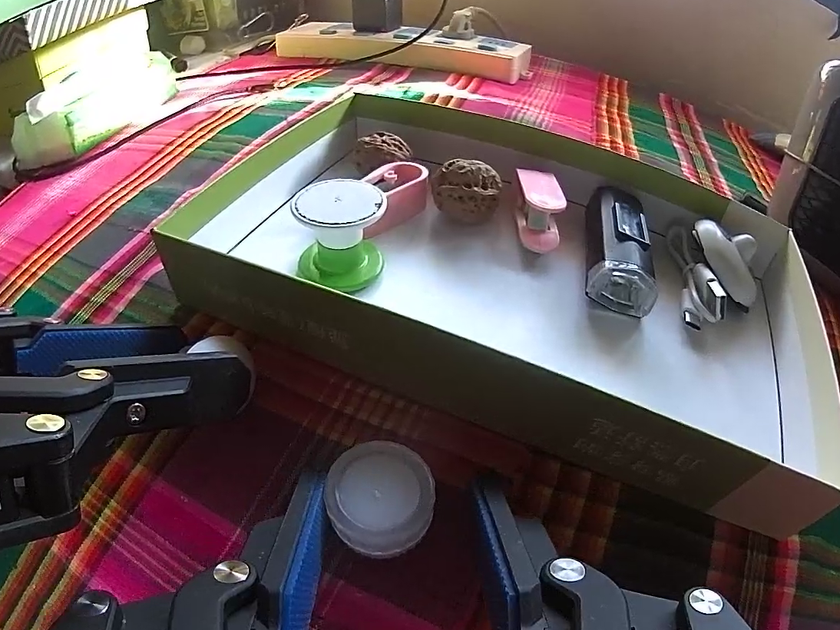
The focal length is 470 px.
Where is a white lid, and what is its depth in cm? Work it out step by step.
Position in the image: (377, 490)
Endpoints: (379, 441), (379, 557)
Apparent size = 557 − 441 = 116 px
Physical size ≈ 2.9 cm
Depth = focal length × physical size / apparent size = 470 × 2.9 / 116 = 11.8 cm
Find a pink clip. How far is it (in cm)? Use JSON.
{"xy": [539, 195], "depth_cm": 17.8}
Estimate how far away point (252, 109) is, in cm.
30.5
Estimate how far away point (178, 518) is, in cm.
12.2
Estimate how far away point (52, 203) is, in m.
0.241
